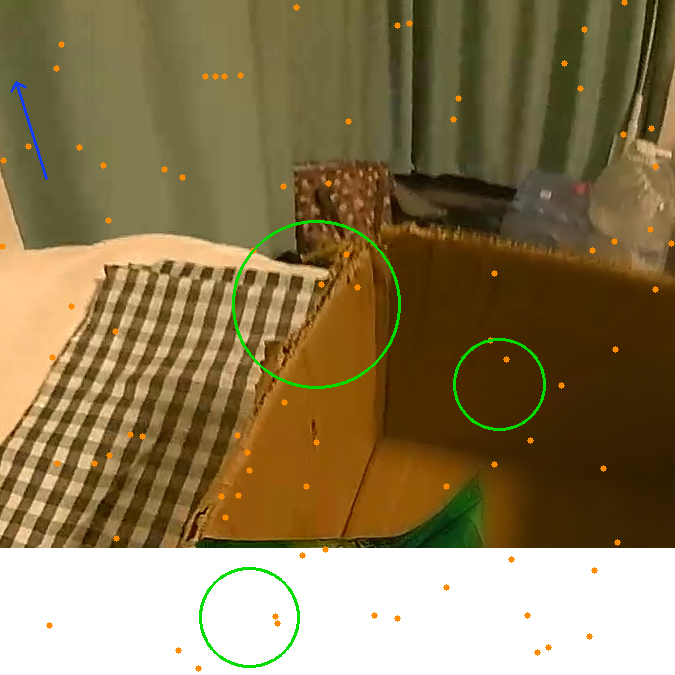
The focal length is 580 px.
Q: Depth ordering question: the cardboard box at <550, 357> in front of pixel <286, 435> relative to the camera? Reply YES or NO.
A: NO.
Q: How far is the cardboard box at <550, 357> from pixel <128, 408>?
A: Approximately 255 millimetres.
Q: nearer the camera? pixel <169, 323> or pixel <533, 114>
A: Pixel <169, 323>.
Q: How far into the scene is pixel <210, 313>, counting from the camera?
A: Approximately 411 millimetres.
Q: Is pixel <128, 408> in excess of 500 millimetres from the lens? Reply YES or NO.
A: NO.
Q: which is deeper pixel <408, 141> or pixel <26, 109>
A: Pixel <408, 141>.
